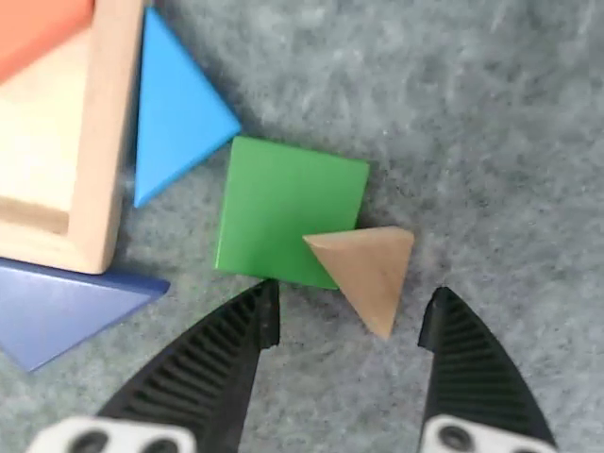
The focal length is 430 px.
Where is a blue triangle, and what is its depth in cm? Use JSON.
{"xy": [175, 113], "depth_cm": 10.8}
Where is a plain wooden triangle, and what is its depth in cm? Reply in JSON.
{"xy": [367, 269], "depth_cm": 11.6}
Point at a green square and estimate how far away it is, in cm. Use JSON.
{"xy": [291, 210], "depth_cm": 11.6}
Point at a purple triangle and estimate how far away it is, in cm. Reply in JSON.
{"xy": [57, 302], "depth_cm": 11.9}
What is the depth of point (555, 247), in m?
0.132
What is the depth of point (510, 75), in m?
0.116
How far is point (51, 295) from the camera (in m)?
0.118
